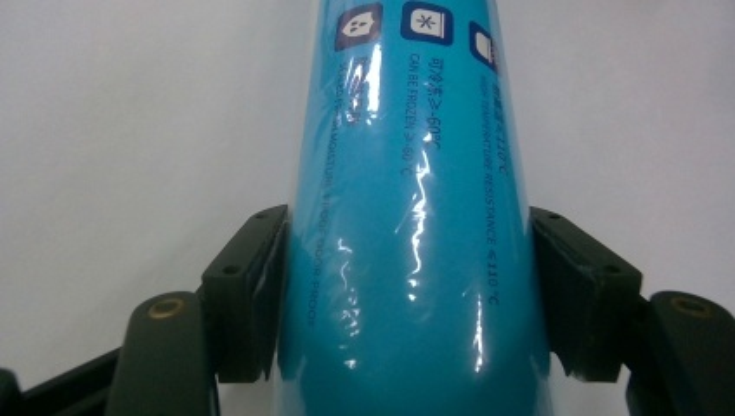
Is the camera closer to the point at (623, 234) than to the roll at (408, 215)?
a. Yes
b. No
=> b
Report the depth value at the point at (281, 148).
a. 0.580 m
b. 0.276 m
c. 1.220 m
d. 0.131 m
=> d
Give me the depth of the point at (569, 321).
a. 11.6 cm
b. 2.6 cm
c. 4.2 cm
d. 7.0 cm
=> d
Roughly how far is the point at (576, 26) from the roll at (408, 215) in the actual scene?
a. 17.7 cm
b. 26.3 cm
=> a
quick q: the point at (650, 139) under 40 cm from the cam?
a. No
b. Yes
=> b
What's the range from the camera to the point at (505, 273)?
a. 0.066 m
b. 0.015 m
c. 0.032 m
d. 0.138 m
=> a
